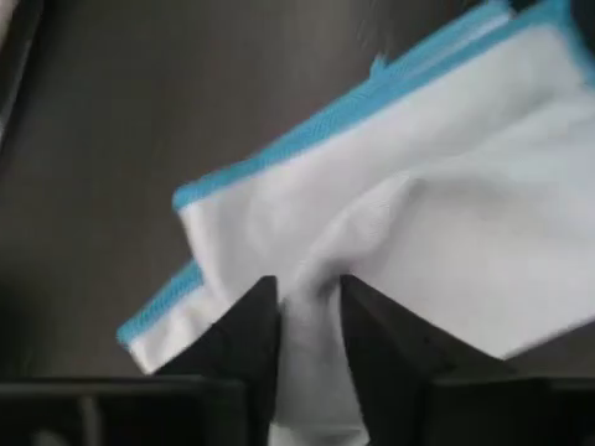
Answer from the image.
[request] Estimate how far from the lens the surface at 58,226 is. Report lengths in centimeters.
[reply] 18.1
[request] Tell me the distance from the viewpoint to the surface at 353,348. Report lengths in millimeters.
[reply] 93
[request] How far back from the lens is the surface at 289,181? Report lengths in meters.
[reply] 0.174
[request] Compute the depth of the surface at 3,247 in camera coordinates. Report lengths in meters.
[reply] 0.183
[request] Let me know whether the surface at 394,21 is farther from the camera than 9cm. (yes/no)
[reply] Yes
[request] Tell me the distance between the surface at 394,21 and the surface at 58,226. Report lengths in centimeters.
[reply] 17.8
